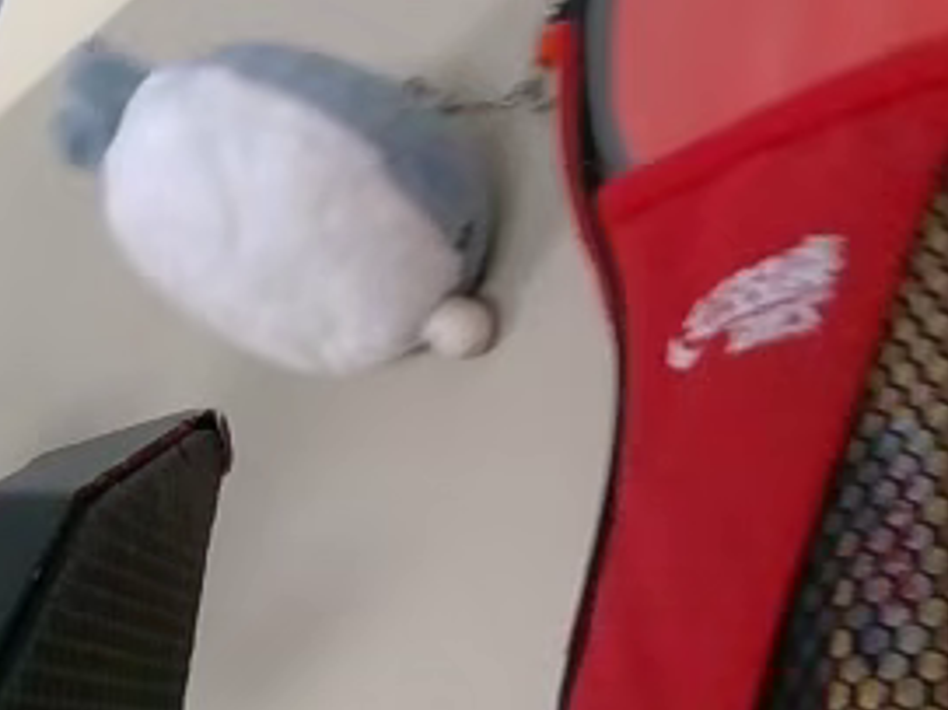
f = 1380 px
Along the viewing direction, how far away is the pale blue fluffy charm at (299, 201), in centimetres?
About 28.2 cm.
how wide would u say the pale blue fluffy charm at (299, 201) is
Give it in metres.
Approximately 0.084 m.
